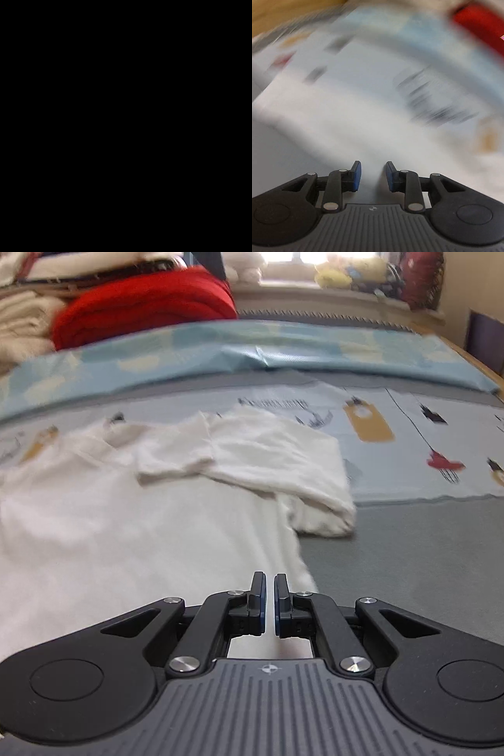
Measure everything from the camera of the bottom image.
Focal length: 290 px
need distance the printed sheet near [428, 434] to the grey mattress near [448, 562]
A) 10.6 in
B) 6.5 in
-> A) 10.6 in
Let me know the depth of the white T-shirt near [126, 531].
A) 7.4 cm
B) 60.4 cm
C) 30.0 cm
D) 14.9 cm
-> C) 30.0 cm
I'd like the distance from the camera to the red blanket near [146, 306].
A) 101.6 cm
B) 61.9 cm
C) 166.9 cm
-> B) 61.9 cm
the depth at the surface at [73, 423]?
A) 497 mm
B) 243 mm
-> A) 497 mm
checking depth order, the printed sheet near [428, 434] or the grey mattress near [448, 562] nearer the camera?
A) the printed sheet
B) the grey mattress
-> B) the grey mattress
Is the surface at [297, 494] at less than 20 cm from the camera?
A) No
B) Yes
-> A) No
